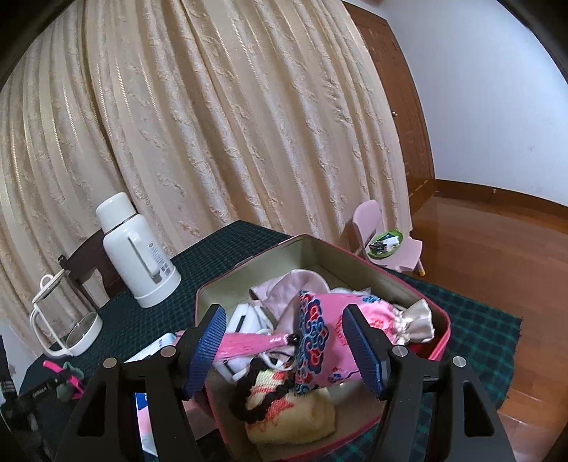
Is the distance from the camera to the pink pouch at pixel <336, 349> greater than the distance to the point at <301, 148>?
No
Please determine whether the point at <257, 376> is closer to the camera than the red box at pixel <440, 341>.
No
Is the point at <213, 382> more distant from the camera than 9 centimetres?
Yes
